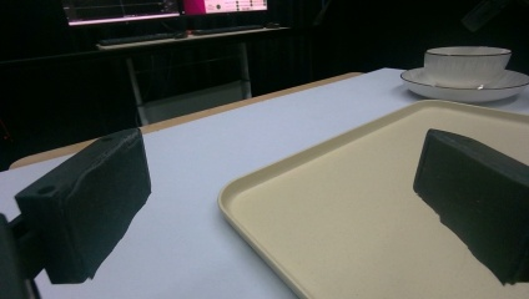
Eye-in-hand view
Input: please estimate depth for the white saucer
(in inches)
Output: Roughly 17.3 in from the viewpoint.
